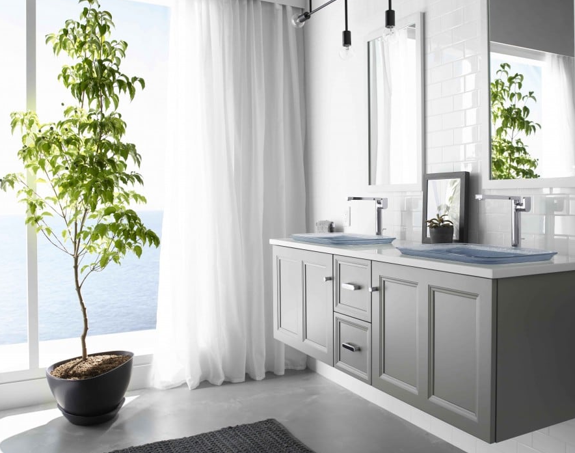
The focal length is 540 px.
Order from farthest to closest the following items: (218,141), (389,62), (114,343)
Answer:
(114,343)
(218,141)
(389,62)

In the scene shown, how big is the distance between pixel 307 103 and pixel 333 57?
0.45 meters

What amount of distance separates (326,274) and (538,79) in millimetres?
1322

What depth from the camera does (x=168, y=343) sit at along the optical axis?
363 cm

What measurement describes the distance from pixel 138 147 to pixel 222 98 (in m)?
9.08

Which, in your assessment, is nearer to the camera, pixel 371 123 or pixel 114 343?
pixel 371 123

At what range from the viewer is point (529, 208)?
223 cm

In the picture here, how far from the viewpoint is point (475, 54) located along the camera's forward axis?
2.51m

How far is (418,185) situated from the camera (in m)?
2.91

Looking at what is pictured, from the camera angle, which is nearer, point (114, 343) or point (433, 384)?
point (433, 384)

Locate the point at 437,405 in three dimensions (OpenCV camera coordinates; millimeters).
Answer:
(562, 671, 2000)

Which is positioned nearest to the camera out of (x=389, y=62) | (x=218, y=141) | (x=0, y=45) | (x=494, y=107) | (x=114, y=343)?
(x=494, y=107)

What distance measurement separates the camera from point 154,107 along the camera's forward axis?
12.4m

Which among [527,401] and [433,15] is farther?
[433,15]

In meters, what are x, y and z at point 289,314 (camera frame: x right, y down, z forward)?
(0.01, 0.51, 3.12)

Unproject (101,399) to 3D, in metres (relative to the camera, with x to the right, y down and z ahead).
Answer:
(-1.02, 0.95, 2.98)

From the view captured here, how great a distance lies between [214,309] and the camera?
3735 mm

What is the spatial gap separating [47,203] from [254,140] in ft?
4.72

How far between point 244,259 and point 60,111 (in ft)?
31.7

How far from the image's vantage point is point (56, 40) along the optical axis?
10.2 ft

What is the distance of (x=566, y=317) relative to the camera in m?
1.89

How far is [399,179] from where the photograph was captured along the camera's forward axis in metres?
3.06

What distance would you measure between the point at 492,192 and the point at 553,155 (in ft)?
1.18
